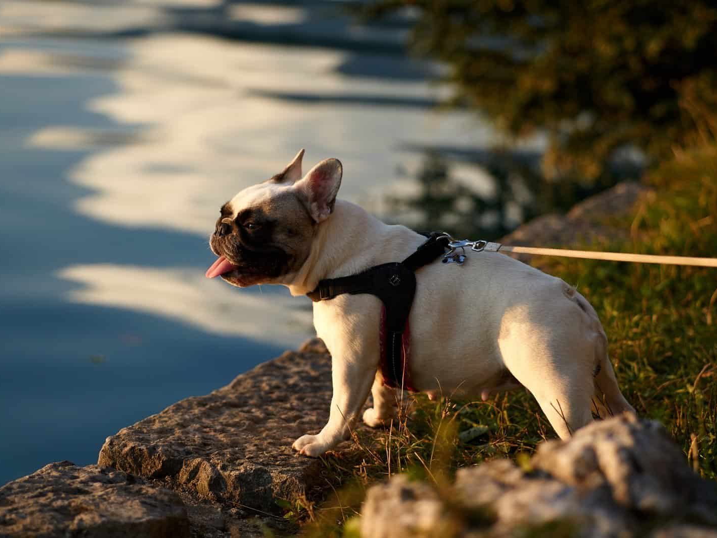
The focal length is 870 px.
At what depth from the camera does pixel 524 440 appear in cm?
344

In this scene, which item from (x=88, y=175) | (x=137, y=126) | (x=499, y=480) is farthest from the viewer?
(x=137, y=126)

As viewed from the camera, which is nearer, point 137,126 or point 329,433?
point 329,433

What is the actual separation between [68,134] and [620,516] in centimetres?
847

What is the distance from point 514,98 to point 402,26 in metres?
10.8

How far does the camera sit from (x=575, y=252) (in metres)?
3.17

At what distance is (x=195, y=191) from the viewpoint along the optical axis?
7657 millimetres

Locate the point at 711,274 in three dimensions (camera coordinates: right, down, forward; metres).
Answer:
(2.07, 0.03, 5.12)

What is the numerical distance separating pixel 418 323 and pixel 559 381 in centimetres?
53

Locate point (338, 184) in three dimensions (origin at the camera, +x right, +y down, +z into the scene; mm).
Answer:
(-73, -311, 3179)

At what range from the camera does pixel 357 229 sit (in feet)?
10.9

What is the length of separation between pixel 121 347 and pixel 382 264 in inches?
94.0

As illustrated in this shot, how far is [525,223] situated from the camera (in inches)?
302

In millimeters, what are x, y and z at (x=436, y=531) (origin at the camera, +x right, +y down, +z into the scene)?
(140, 473, 1566)

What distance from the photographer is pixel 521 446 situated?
3421mm

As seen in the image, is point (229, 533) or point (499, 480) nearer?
point (499, 480)

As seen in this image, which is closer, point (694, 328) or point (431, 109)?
point (694, 328)

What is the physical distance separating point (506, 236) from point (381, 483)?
11.8ft

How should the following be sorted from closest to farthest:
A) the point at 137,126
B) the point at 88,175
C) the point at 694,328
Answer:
the point at 694,328, the point at 88,175, the point at 137,126

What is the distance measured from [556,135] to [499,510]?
8485 millimetres

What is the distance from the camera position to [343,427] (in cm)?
322

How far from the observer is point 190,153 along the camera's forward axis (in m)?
8.83

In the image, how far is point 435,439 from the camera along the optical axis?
3.10 metres
